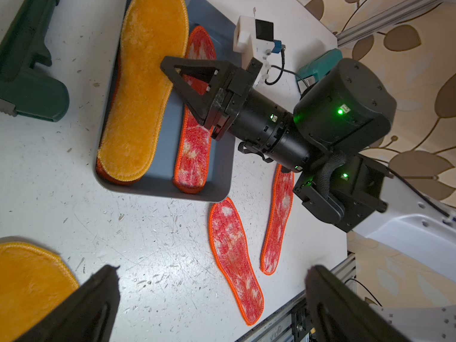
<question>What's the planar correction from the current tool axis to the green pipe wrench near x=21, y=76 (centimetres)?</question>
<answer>17.5 to the left and 7.1 up</answer>
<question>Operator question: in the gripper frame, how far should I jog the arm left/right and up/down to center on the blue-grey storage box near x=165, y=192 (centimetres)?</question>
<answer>6.7 to the left and 7.1 down</answer>
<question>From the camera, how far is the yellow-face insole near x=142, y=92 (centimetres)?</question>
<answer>23.7</answer>
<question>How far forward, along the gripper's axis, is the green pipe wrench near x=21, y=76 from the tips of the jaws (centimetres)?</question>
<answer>13.3</answer>
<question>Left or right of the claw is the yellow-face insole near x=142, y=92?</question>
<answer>left</answer>
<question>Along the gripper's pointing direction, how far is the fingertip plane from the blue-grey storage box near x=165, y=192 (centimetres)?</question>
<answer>16.6</answer>
